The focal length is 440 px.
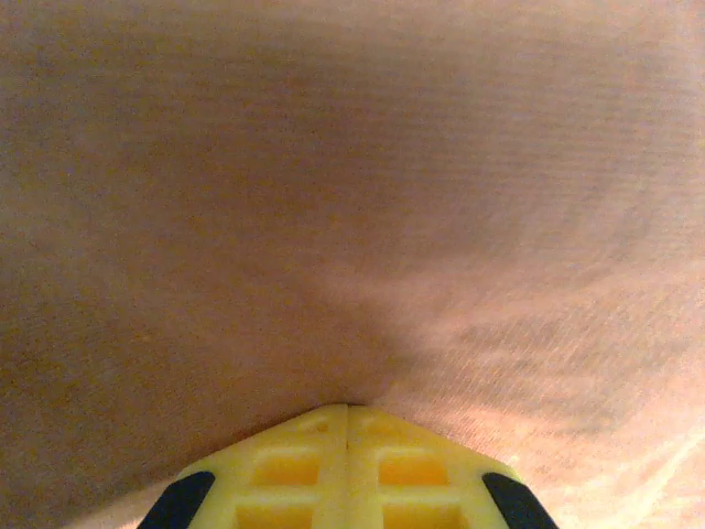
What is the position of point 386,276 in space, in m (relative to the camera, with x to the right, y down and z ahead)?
(0.007, 0.001, 0.078)

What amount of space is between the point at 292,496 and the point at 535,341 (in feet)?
0.193

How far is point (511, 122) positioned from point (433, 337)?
0.042 meters

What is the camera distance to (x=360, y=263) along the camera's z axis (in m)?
0.075

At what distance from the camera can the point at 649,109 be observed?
2.91 inches

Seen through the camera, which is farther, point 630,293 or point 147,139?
point 630,293

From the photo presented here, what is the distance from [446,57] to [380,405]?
6.6cm

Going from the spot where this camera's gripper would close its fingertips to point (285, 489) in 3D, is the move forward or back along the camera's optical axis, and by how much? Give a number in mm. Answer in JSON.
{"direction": "back", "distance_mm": 33}

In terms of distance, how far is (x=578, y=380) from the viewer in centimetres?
9.9

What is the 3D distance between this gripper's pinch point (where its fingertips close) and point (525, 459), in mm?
48

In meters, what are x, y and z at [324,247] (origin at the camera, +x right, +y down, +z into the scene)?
(-0.003, -0.003, 0.073)

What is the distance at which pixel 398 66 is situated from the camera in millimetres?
64

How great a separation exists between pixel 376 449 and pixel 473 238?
0.040 metres

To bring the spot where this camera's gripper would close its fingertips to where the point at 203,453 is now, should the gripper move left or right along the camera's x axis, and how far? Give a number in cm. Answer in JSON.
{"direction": "left", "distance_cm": 3.0}

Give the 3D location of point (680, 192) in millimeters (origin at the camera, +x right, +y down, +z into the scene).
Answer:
(64, -15, 82)

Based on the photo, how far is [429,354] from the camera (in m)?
0.087

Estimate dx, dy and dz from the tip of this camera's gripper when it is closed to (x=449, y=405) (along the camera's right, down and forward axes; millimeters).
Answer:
(22, -4, 0)

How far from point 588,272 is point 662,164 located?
2.3cm

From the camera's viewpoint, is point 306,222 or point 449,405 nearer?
point 306,222

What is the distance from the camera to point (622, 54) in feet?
0.228

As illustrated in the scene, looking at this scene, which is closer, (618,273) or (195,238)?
(195,238)

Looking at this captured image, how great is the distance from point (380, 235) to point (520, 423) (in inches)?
2.41

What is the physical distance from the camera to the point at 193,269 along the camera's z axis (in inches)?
2.75

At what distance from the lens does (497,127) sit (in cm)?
7.1

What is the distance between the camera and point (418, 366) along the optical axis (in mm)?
88
